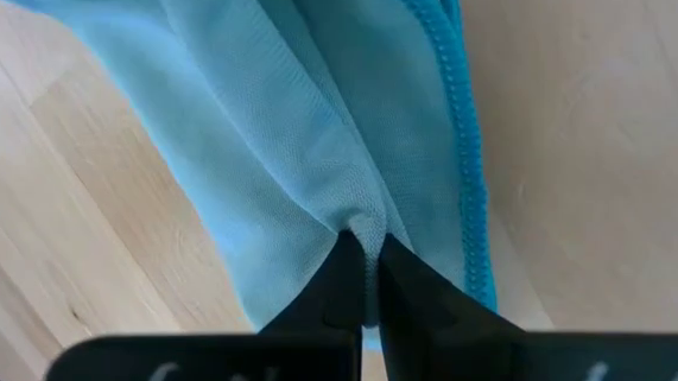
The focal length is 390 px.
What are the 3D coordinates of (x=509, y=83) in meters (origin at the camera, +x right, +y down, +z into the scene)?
(0.041, -0.026, 0.093)

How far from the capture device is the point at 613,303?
4.01 inches

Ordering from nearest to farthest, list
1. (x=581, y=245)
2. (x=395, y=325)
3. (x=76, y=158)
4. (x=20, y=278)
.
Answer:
(x=395, y=325), (x=581, y=245), (x=76, y=158), (x=20, y=278)

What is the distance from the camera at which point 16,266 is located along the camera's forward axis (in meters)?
0.195

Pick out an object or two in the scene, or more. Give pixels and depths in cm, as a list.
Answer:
- towel [360, 227]: 10.3 cm

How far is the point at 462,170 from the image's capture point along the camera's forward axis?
0.103 meters

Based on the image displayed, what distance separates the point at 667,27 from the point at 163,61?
13.0 centimetres

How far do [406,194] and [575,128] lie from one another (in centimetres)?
4.4

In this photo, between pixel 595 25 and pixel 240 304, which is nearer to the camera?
pixel 595 25

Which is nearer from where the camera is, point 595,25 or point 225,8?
point 595,25

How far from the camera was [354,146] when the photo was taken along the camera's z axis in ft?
0.348

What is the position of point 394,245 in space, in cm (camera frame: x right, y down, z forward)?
(1.3, 1.3, 9.3)

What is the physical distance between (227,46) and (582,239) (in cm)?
10.8

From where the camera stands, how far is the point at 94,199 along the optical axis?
0.157 meters

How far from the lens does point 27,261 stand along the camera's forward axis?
0.624 ft

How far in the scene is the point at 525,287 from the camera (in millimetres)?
109

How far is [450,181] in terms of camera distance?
106 mm

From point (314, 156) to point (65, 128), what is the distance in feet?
0.358
